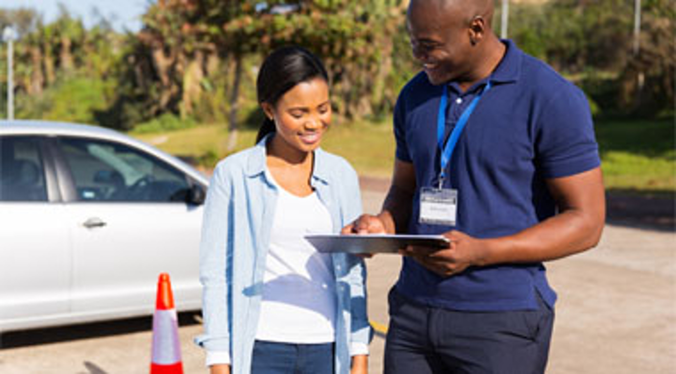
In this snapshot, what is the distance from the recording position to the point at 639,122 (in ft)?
116

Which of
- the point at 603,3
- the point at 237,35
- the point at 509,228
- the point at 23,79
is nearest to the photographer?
the point at 509,228

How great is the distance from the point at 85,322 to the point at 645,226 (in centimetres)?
940

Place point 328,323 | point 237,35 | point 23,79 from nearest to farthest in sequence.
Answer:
point 328,323 < point 237,35 < point 23,79

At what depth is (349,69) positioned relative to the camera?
36.6m

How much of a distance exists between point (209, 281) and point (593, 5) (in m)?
66.7

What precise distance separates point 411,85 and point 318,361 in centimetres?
90

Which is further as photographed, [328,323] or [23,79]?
[23,79]

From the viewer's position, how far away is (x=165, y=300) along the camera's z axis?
3154mm

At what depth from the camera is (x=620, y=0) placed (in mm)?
57594

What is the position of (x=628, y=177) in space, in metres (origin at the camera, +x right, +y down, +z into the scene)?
(7.06, -0.22, 21.12)

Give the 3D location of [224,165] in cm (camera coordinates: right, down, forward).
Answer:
(-35, -6, 266)

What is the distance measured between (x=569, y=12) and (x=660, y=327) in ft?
202

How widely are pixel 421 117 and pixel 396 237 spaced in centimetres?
44

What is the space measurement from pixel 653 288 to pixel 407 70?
3065 cm

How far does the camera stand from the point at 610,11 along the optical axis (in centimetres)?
5766

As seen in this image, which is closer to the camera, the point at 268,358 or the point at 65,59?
the point at 268,358

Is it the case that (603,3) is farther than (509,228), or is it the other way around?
(603,3)

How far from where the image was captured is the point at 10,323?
5.61 metres

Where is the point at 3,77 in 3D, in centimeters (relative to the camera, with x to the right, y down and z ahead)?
(-1879, -612, 4894)

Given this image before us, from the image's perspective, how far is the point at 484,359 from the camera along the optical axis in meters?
2.33

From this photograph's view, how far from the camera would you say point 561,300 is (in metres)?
7.68

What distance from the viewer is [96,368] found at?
18.3ft
